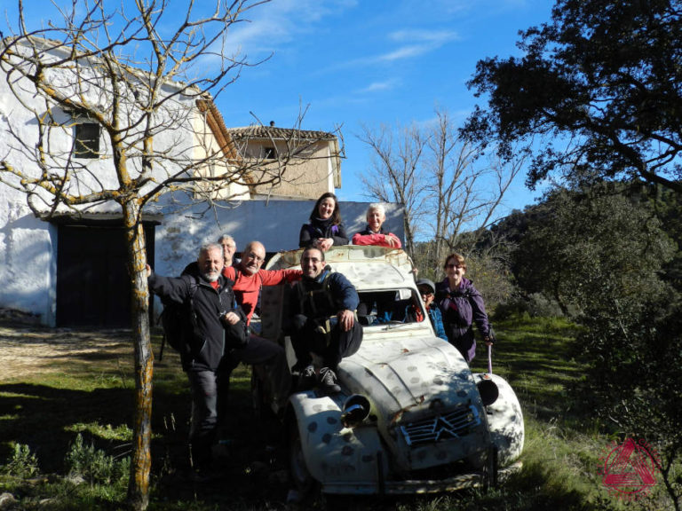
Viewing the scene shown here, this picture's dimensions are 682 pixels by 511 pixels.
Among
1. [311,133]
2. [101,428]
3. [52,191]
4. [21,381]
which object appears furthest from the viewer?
[311,133]

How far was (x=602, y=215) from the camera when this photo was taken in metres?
18.3

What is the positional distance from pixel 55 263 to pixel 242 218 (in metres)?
5.06

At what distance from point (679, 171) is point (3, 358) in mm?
13384

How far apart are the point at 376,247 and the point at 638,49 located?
7.50 m

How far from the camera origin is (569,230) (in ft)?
62.0

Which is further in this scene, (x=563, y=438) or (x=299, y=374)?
(x=563, y=438)

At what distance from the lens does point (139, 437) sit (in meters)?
4.03

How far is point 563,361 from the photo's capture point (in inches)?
457

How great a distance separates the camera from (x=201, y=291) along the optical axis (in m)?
4.80

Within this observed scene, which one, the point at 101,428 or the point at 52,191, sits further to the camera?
the point at 101,428

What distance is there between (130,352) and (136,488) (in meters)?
7.00

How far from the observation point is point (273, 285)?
5.77 m

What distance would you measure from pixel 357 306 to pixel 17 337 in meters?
9.84

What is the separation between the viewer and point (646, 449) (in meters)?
3.97

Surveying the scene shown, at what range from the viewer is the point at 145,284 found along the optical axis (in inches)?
160

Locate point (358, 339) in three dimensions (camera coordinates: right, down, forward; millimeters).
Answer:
(156, 755, 5023)

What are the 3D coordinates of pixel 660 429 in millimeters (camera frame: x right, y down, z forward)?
(2217, 1212, 3879)

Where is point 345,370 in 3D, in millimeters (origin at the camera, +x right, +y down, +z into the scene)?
(42, 995, 4832)

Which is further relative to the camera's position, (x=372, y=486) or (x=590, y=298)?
(x=590, y=298)

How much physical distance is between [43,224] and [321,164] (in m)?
14.8

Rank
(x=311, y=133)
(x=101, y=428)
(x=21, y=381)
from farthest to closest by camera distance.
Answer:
(x=311, y=133), (x=21, y=381), (x=101, y=428)

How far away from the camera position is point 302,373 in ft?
15.8
